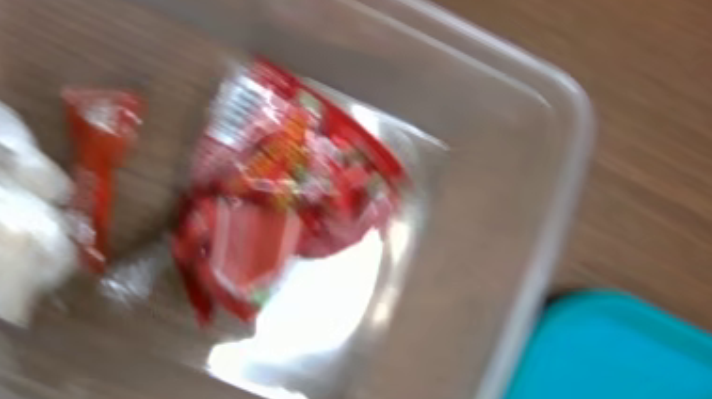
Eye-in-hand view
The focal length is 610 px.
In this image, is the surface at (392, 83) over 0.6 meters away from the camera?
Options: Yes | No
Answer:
No
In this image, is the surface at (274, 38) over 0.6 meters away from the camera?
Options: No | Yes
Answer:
No
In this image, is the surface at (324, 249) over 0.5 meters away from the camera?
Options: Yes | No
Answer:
No
